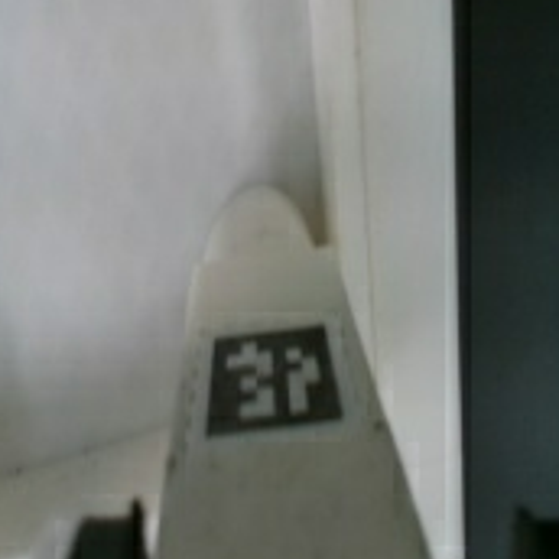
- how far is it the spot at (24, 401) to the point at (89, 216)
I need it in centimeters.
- 3.6 centimeters.
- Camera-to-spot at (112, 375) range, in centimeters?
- 14.9 centimeters.
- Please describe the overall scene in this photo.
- A pale, tapered piece with a rounded end extends up from the bottom of the view and carries a black-and-white square marker. Behind it are a plain light grey surface and a white vertical strip, with a dark area along the right side. The image is somewhat blurry.
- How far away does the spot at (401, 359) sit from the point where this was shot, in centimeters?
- 12.7 centimeters.
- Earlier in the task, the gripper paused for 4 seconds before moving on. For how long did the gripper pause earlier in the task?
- 4 seconds
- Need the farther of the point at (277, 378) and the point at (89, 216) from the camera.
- The point at (89, 216).
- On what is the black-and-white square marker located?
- The marker is on the pale, tapered piece with the rounded end.
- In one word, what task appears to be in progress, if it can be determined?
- Unclear
